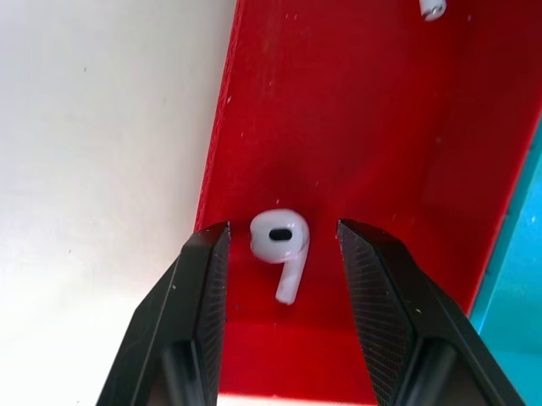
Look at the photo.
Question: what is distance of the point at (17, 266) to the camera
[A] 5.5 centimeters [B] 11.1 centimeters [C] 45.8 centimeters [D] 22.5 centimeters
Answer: B

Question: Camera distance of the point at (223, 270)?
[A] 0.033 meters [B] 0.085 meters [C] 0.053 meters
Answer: B

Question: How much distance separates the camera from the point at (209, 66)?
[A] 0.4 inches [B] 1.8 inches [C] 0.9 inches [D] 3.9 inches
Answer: D

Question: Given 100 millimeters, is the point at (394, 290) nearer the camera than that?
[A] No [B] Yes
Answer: B

